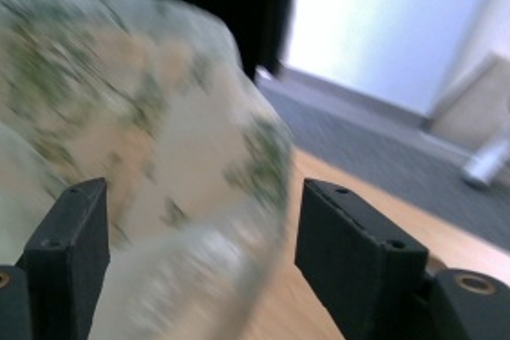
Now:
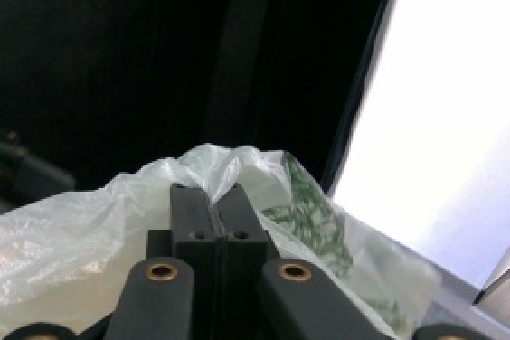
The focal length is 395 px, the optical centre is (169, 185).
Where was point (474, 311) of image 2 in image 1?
[424, 139]
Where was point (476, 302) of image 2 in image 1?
[427, 131]
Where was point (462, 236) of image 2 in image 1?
[409, 68]
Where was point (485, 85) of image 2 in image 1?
out of view
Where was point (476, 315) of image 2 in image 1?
[425, 142]
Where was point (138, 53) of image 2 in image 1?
out of view
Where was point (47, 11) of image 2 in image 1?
out of view
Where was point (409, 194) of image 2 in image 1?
[357, 38]
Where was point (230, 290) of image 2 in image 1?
moved
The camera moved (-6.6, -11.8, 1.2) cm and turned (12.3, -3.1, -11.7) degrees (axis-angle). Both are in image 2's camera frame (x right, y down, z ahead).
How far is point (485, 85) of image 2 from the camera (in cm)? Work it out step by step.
Same point in image 1: out of view, so can't triangulate
Depth ≈ 135.2 cm
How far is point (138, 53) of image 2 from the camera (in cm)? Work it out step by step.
Same point in image 1: out of view, so can't triangulate
Depth ≈ 127.7 cm
